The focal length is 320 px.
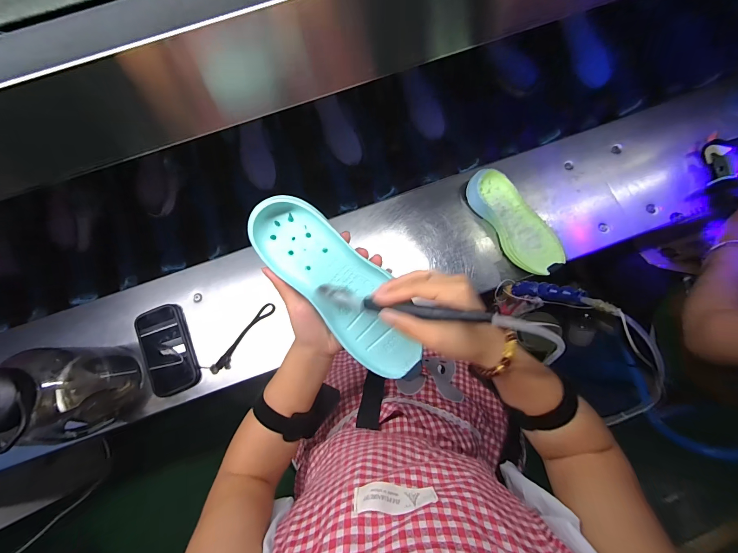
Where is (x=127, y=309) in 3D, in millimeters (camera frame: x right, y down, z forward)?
(-455, 62, 601)

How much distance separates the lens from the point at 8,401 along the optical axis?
386 mm

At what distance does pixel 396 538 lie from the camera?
0.22m

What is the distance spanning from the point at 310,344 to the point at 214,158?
1.669ft

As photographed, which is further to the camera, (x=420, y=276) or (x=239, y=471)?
(x=239, y=471)

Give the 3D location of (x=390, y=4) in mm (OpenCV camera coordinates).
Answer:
(39, -508, 597)

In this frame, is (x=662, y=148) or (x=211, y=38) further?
(x=662, y=148)

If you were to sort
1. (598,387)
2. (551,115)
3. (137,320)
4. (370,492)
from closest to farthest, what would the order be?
(370,492) < (137,320) < (551,115) < (598,387)

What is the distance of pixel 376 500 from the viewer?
24.8 cm

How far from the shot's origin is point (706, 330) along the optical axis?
1.757 ft

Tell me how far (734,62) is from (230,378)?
1270 millimetres

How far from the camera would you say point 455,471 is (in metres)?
0.30

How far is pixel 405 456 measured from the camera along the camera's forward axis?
32.8 cm

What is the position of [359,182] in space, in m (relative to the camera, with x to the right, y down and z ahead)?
(-0.022, -0.210, 0.712)

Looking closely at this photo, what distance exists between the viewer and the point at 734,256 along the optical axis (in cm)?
60.3

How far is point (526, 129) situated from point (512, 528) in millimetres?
735

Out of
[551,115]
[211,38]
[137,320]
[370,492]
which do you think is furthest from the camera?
[551,115]

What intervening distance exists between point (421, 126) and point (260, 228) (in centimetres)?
52.1

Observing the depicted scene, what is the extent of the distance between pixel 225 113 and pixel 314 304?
0.868 ft

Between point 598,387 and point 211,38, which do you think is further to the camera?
point 598,387

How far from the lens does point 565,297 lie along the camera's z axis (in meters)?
0.48

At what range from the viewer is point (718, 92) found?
73.1 centimetres

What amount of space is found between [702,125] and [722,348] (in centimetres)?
50.9
